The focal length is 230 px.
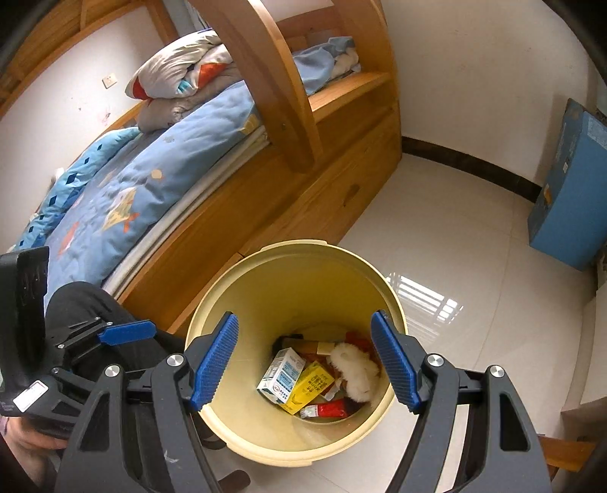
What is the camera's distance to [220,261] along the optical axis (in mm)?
391

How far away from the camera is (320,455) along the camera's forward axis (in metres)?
0.17

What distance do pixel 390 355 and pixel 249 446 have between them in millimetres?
221

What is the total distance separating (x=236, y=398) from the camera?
30.6 centimetres

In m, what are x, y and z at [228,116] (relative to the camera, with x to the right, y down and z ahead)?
(-0.134, -0.251, 0.354)

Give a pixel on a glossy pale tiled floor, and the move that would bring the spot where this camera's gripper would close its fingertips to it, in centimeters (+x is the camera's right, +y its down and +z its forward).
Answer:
(474, 235), offset (49.8, -9.2, 41.3)

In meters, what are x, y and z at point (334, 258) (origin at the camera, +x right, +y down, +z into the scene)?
(0.043, 0.005, 0.312)

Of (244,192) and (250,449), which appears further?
(244,192)

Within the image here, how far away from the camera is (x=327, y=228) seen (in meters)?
0.58

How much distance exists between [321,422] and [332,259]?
0.34m

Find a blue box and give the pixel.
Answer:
(568, 205)

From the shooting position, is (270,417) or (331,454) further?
(270,417)

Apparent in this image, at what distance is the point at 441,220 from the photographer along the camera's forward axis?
1.991 feet

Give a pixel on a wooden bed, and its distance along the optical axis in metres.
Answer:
[310, 197], 0.482 metres

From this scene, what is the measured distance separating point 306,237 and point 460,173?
65.9 cm

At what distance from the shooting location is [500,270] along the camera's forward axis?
459 millimetres

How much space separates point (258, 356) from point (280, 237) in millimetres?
244

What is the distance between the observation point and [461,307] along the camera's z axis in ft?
1.49

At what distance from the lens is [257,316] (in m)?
0.40

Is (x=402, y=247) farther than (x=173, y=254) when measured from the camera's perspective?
Yes
